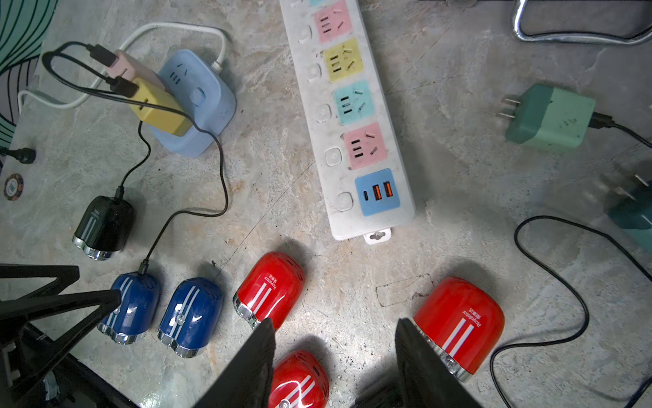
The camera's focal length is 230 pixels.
(1) Moving the center of a region of interest from the red shaver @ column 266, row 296 over to the blue square socket block @ column 379, row 199, is the horizontal move to the left or right?
Solution: Right
(2) After a left-right flip of the image, is the red shaver to the right or left of the green charger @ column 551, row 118?
Solution: Right
(3) Which of the gripper's sides, right or left, faces the green charger from the wrist camera's view?
Solution: Right
